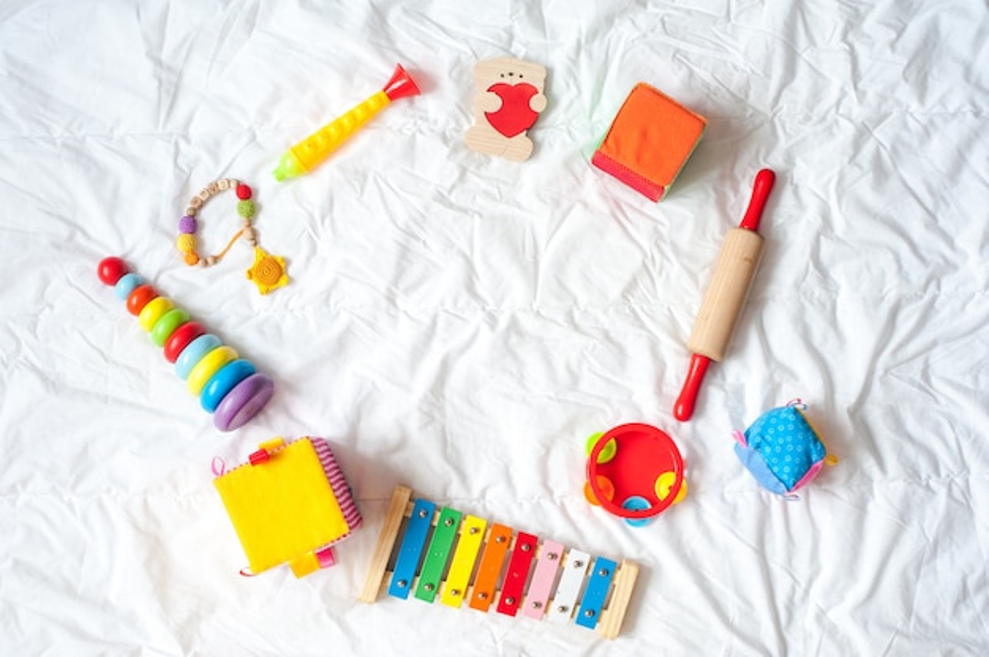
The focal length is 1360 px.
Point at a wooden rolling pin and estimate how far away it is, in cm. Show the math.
Location: (724, 296)
Edges: (680, 419), (768, 169)
Size in pixels = √((768 - 680)² + (419 - 169)²) = 265 px
Real size ≈ 22.1 cm
Depth = focal length × real size / size in pixels = 1360 × 22.1 / 265 = 113.4 cm
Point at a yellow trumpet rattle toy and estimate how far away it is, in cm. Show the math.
Location: (342, 128)
Edges: (275, 177), (411, 78)
Size in pixels = √((411 - 275)² + (177 - 78)²) = 168 px
Real size ≈ 14.4 cm
Depth = focal length × real size / size in pixels = 1360 × 14.4 / 168 = 116.6 cm
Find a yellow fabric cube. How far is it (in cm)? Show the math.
Location: (283, 507)
Edges: (263, 446), (304, 574)
Size in pixels = √((304 - 263)² + (574 - 446)²) = 134 px
Real size ≈ 10.7 cm
Depth = focal length × real size / size in pixels = 1360 × 10.7 / 134 = 108.6 cm
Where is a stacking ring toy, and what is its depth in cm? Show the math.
Location: (193, 351)
Edges: (101, 261), (255, 414)
Size in pixels = √((255 - 101)² + (414 - 261)²) = 217 px
Real size ≈ 17.9 cm
Depth = focal length × real size / size in pixels = 1360 × 17.9 / 217 = 112.2 cm
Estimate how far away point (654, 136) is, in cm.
112.7
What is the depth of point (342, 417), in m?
1.147
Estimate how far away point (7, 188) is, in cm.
116.9
